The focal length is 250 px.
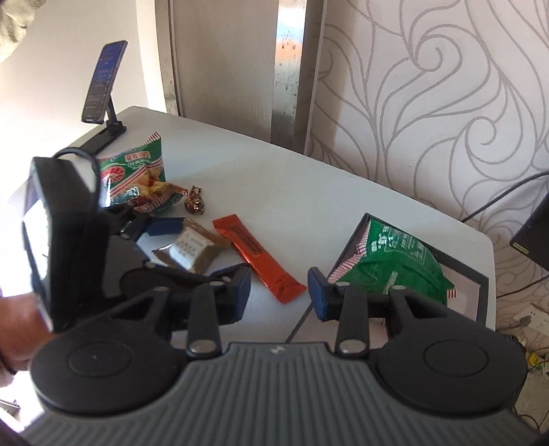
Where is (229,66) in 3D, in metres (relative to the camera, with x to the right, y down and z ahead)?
(-0.094, -0.283, 0.439)

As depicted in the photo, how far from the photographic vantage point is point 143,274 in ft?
0.504

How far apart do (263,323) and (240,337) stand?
2.5 cm

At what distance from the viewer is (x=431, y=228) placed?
308 mm

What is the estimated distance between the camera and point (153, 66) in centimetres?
60.7

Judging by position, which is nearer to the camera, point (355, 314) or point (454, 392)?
point (454, 392)

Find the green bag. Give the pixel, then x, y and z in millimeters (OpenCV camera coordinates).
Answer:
(388, 261), at (88, 40, 189)

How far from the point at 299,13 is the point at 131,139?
0.371 metres

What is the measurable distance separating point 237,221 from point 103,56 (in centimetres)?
44.0

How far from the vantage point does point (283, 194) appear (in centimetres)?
33.4

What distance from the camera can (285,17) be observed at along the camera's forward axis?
1.020ft

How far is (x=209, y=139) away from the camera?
0.419m

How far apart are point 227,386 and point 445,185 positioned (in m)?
0.492

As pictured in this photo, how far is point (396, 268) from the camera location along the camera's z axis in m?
0.180

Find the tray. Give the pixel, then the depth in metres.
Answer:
(481,291), 0.206 metres

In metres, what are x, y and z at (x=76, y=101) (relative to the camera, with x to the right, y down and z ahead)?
(-0.555, -0.301, 0.491)

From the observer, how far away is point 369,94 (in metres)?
0.388

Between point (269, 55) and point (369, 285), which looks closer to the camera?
point (369, 285)

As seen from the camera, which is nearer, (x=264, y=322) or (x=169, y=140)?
(x=264, y=322)
